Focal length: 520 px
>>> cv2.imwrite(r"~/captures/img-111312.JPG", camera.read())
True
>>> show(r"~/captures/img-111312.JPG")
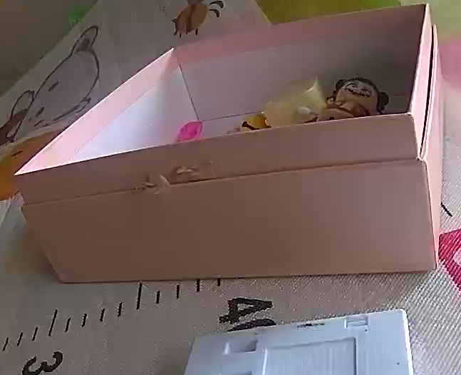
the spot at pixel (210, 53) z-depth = 15.4 inches.
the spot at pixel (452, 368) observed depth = 6.1 inches.
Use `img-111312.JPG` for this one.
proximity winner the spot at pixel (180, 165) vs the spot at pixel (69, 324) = The spot at pixel (180, 165).
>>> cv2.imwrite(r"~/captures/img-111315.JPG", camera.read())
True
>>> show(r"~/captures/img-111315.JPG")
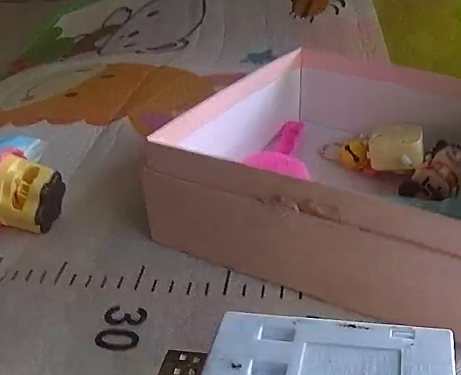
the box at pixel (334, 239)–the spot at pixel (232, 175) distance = 2.4 inches.
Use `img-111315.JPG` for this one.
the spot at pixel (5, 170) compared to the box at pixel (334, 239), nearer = The box at pixel (334, 239).
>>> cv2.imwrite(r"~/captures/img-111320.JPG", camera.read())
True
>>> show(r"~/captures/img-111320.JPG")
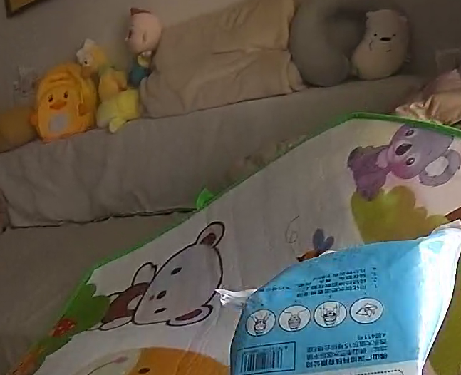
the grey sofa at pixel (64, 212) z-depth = 68.6 inches.
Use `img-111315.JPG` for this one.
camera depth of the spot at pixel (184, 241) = 12.0 inches.
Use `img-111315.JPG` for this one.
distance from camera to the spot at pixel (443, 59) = 20.0 inches.
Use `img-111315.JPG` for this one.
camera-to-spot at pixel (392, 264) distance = 9.2 inches.
